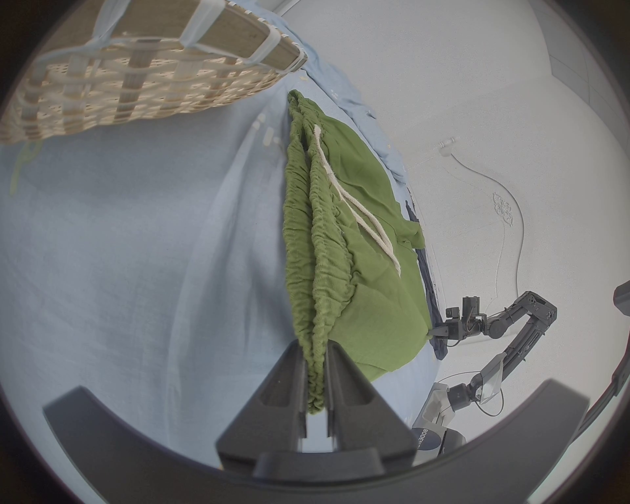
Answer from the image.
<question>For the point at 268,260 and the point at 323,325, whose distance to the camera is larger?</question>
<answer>point at 268,260</answer>
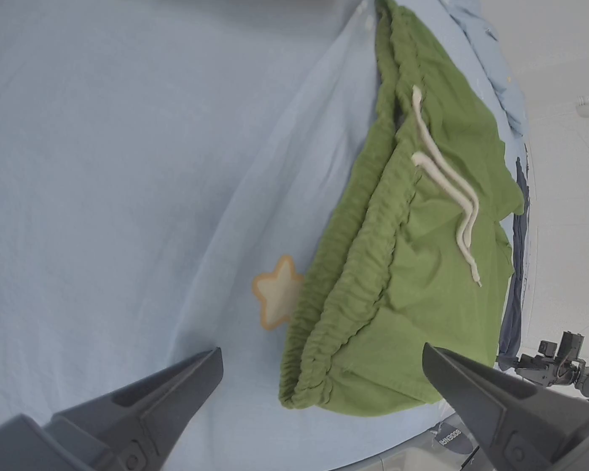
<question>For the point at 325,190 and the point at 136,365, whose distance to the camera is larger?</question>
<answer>point at 325,190</answer>
